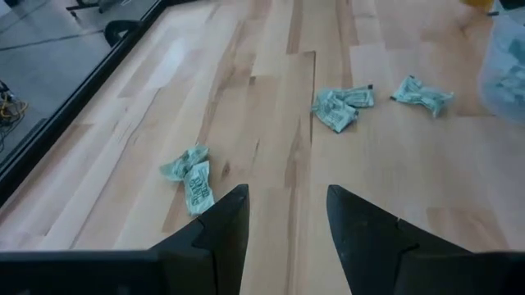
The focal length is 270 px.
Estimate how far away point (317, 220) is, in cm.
21.2
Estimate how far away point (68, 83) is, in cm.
235.7
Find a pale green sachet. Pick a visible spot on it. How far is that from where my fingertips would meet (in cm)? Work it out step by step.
Where the fingertips would meet: pixel (289, 196), depth ≈ 11.0 cm
Pale green sachet: pixel (174, 170), depth ≈ 26.7 cm
Forward = object depth - fingertip depth = 26.7 - 11.0 = 15.7 cm
Right of the fingertips ≈ -10.1 cm
Down from the fingertips ≈ 0.2 cm
Distance = √(forward² + right² + down²) = √(15.7² + (-10.1)² + 0.2²) = 18.7 cm
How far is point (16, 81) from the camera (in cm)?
261.4
